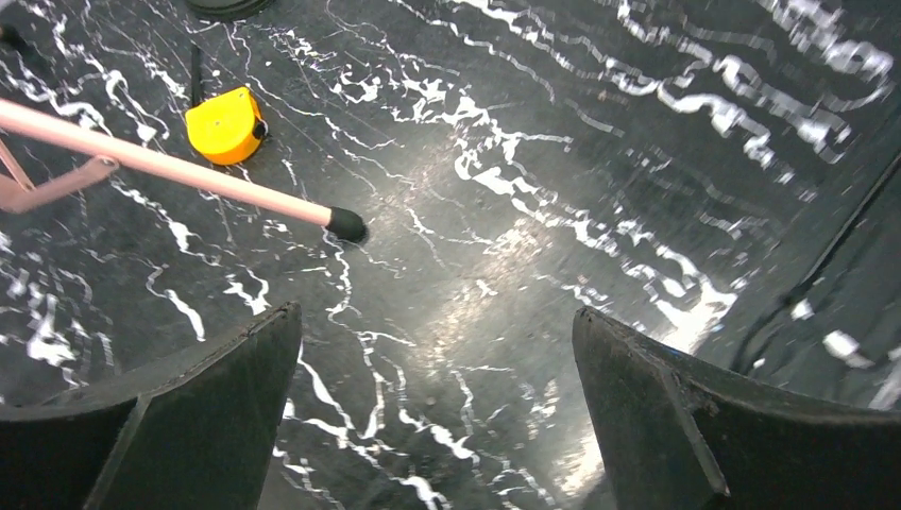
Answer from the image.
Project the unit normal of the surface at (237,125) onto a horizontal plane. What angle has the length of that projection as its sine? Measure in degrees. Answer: ~3°.
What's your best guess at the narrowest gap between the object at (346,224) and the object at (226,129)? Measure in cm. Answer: ~10 centimetres.
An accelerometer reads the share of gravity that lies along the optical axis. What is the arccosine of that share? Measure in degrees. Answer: ~19°.
